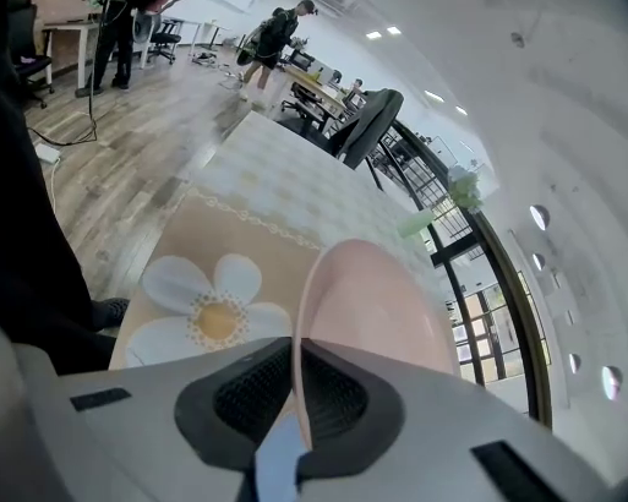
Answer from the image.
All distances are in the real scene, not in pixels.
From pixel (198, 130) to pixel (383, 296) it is 2021 millimetres.
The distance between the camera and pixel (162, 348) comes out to 130 millimetres.
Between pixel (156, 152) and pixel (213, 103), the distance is 1301 millimetres.
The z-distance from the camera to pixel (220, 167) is 284 millimetres.
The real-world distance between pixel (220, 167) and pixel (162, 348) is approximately 287 millimetres.
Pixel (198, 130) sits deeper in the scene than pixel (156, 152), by 371 millimetres.
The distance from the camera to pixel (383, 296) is 214 millimetres.
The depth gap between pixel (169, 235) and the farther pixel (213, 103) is 1524 millimetres.
